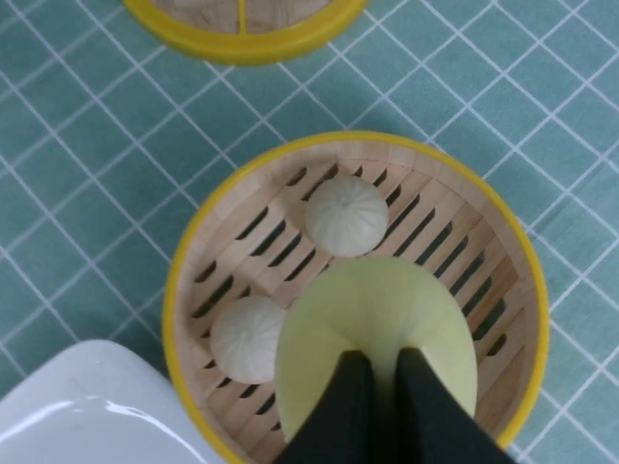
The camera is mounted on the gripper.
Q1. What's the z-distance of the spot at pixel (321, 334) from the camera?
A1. The camera is 13.8 cm from the spot at pixel (321, 334).

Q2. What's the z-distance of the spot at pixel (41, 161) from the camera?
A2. The camera is 46.3 cm from the spot at pixel (41, 161).

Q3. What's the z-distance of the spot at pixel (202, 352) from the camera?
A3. The camera is 36.8 cm from the spot at pixel (202, 352).

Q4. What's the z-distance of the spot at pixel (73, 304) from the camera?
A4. The camera is 42.7 cm from the spot at pixel (73, 304).

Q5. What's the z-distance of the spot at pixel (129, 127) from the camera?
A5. The camera is 46.6 cm from the spot at pixel (129, 127).

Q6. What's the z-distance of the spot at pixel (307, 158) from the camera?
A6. The camera is 38.8 cm from the spot at pixel (307, 158).

